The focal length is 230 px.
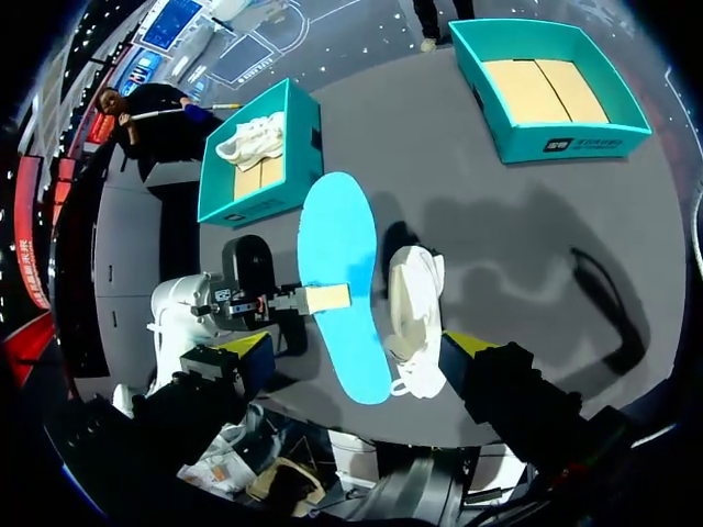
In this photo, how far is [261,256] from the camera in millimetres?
271

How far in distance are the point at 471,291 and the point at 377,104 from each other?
1.545ft

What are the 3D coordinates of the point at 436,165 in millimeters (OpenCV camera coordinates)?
(166, -177, 423)

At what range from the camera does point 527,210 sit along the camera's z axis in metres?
0.34

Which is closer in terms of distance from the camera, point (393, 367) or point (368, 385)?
point (368, 385)

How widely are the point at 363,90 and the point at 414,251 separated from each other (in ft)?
1.50

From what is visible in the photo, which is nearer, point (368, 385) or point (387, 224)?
point (368, 385)

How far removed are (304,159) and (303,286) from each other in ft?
1.10

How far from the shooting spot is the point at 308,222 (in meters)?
0.25

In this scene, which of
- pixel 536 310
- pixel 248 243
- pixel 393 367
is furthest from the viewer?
pixel 393 367

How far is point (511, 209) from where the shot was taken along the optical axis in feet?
1.17

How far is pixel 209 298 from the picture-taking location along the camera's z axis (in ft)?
0.86

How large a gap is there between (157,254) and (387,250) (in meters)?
2.47

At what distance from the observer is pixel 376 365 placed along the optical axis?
0.22 m

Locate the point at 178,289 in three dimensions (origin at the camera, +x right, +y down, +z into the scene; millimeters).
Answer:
(-259, 53, 270)

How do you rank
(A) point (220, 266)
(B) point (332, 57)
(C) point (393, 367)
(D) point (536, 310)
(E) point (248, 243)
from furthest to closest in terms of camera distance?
(A) point (220, 266) → (B) point (332, 57) → (C) point (393, 367) → (D) point (536, 310) → (E) point (248, 243)

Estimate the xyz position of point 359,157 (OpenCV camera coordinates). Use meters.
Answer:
(0.013, -0.219, 0.499)

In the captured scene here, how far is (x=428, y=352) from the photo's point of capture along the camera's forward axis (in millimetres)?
332

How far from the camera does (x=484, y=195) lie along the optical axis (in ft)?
1.25

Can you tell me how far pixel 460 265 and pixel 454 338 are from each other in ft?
1.09

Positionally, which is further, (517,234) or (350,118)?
(350,118)

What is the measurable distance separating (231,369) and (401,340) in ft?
1.02

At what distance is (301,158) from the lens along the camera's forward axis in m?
0.46
